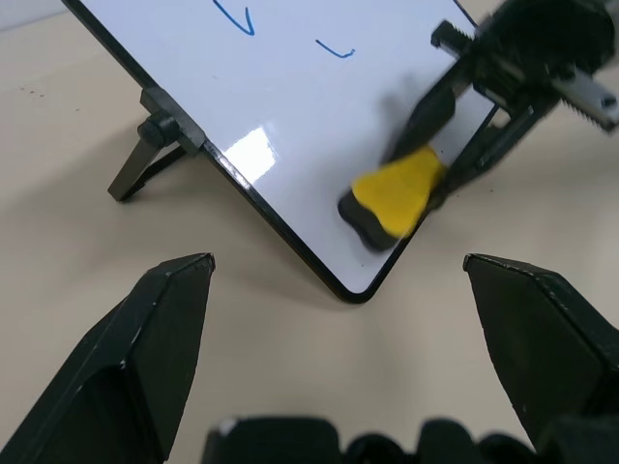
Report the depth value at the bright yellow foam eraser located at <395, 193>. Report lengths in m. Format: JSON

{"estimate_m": 0.184}

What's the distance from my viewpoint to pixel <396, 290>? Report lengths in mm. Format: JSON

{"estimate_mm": 217}

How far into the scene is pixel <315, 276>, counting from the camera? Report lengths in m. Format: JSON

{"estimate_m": 0.220}

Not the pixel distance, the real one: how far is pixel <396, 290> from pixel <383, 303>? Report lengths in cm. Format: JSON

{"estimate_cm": 1.2}

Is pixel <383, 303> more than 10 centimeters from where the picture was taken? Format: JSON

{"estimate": true}

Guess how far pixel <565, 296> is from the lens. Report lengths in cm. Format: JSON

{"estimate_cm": 7.0}

